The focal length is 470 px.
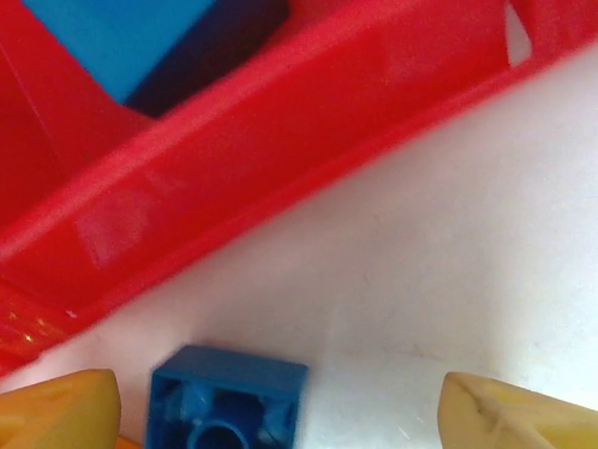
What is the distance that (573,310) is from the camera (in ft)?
0.354

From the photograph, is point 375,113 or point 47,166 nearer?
point 375,113

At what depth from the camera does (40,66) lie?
0.117m

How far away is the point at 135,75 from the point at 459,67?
56 millimetres

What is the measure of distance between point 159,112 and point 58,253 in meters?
0.035

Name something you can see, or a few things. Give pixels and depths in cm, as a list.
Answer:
- red tray (253, 144): 7.6 cm
- upturned blue lego (222, 448): 10.1 cm

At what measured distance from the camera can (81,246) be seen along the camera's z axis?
79 mm

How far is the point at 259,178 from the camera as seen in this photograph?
8.1cm

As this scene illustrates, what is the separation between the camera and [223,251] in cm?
11.8

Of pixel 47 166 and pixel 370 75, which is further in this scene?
pixel 47 166

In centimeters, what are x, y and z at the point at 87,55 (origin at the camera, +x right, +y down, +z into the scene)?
(-3.9, -3.1, 8.4)

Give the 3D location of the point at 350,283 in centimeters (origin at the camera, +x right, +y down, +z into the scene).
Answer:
(1.2, 1.4, 11.4)

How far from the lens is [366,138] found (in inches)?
3.18

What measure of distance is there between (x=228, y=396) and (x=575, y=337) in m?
0.078

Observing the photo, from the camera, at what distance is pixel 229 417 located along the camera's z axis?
3.81 inches

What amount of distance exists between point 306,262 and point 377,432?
4.5cm

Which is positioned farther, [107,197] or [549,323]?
[549,323]

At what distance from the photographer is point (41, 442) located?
2.50 inches
